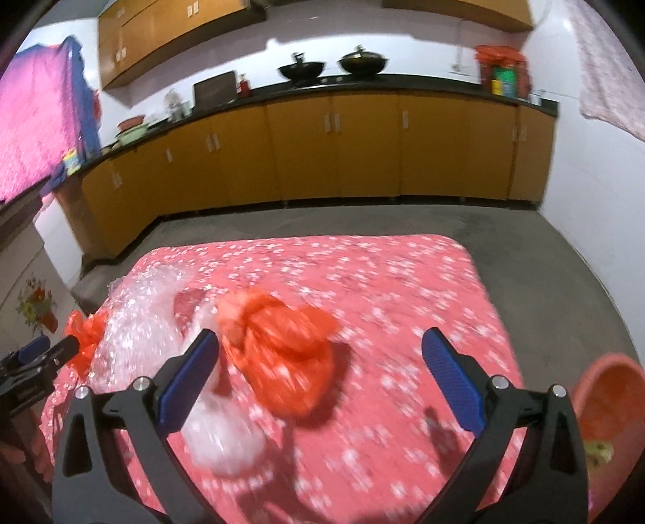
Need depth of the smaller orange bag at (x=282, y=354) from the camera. It's 0.152 metres away.
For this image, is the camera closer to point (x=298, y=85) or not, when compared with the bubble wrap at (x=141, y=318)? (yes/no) No.
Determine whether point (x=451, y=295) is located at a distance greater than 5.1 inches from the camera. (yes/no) Yes.
